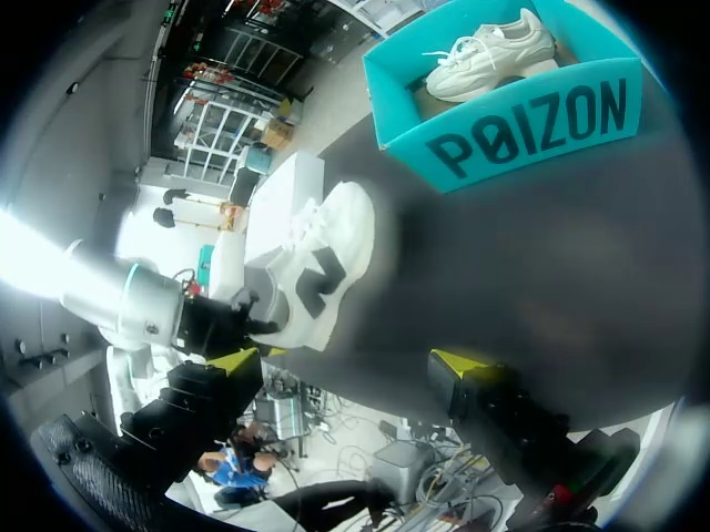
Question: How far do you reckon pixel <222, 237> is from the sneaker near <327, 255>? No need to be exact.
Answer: about 41 in

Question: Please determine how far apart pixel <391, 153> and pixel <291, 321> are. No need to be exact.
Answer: about 11 in

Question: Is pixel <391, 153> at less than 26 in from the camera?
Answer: yep

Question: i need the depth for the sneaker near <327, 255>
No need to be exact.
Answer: about 13 in

